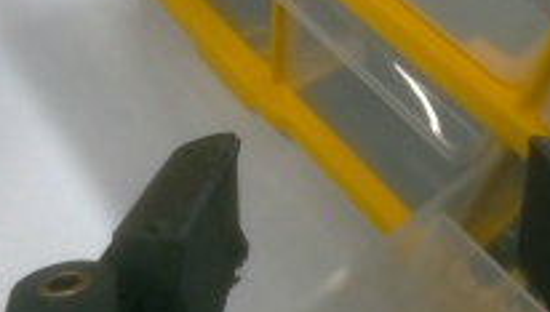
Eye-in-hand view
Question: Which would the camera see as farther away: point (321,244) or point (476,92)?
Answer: point (321,244)

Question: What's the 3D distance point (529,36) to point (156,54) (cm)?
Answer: 23.3 cm

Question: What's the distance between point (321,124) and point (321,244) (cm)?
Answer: 5.8 cm

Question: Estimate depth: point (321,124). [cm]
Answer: 28.5 cm

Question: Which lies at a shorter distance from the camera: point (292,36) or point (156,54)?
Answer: point (292,36)

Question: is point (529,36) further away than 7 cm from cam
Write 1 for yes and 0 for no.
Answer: 1

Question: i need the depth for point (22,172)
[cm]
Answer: 29.3 cm

